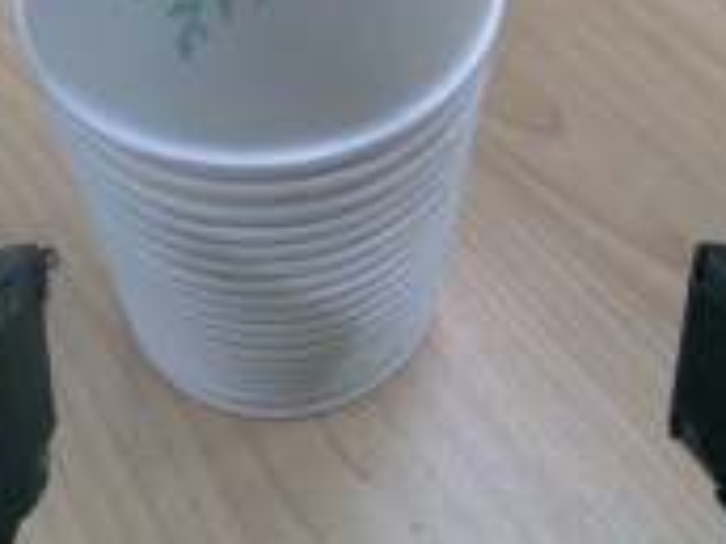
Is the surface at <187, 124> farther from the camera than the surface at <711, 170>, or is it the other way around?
the surface at <711, 170>
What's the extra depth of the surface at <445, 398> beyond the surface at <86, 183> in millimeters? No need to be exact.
63mm
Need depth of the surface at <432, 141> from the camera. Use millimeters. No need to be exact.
130mm
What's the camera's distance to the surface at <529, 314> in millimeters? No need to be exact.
214mm
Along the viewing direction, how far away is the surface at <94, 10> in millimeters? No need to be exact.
103mm
